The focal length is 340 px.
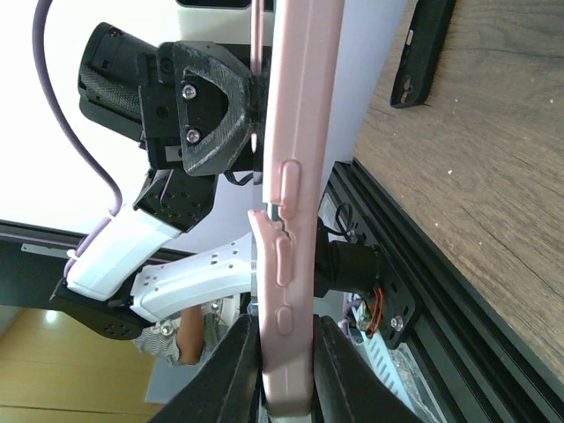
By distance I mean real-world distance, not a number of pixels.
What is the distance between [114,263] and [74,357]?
141.28 inches

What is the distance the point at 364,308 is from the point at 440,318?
12.9 centimetres

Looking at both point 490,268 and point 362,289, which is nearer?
point 490,268

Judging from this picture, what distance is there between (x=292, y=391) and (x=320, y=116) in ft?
0.208

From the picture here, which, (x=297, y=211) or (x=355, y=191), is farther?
(x=355, y=191)

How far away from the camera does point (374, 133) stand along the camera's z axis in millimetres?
545

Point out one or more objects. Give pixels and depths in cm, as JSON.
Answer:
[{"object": "black case", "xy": [424, 48], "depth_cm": 41.9}]

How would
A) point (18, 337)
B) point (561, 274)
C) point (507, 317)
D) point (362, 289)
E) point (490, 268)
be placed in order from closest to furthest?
point (561, 274), point (507, 317), point (490, 268), point (362, 289), point (18, 337)

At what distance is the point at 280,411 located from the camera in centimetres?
8.2

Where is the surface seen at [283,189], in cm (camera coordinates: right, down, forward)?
(0.1, -0.5, 7.3)

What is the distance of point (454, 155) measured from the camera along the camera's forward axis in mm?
347

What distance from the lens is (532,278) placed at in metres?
0.241

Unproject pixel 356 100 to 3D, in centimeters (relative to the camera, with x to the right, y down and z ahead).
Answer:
(14.4, -21.1, 64.9)

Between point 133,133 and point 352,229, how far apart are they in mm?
363

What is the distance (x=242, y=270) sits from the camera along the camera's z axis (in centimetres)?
39.4

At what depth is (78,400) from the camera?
3.069m

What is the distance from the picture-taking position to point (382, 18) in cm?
58.8

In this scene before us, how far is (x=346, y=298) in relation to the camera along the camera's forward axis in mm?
511
